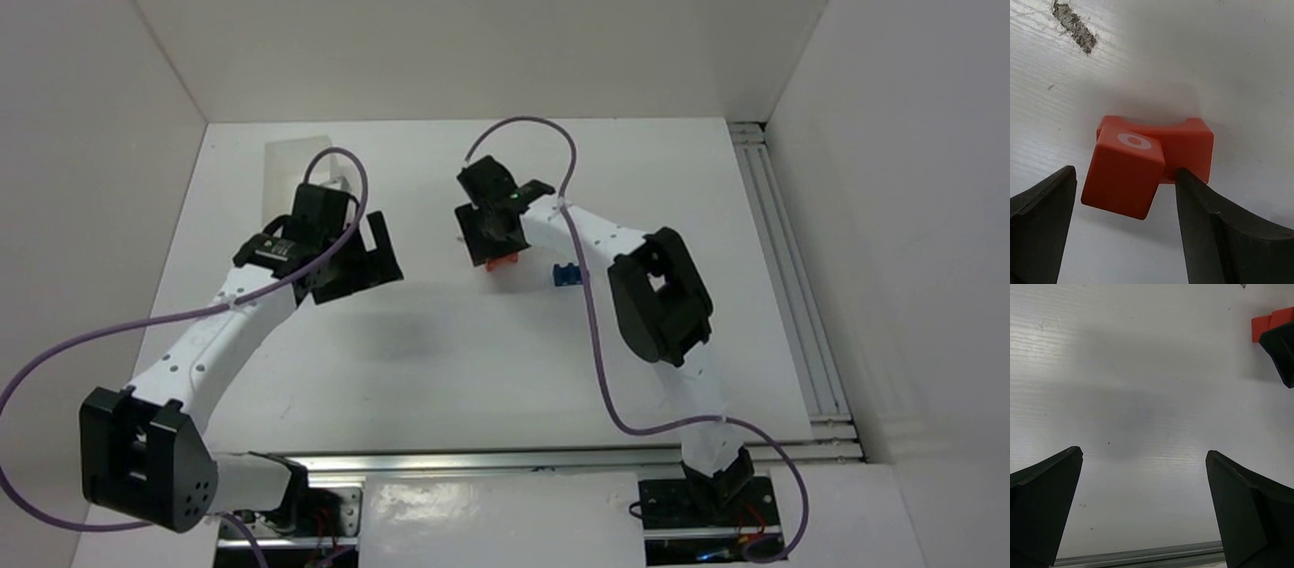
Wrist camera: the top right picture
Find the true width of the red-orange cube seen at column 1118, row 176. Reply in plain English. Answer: Something like 3 centimeters.
